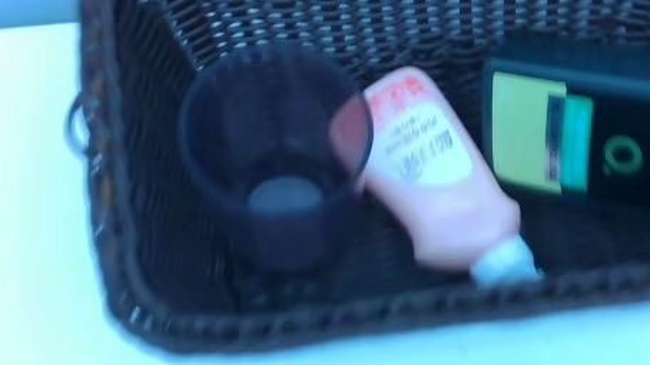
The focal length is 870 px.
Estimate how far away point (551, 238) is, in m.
0.411
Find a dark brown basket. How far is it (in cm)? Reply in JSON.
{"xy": [414, 305], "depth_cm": 30.7}
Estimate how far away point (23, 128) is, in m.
0.409
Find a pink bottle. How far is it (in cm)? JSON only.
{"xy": [435, 185], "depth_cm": 36.9}
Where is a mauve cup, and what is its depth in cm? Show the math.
Location: (268, 169)
Opposite edges: (240, 255), (299, 46)
Span in pixels = √((299 - 240)² + (255 - 46)²) = 217 px
True span ≈ 9.3 cm
Distance = focal length × true span / span in pixels = 870 × 9.3 / 217 = 37.3 cm
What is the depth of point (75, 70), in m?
0.416
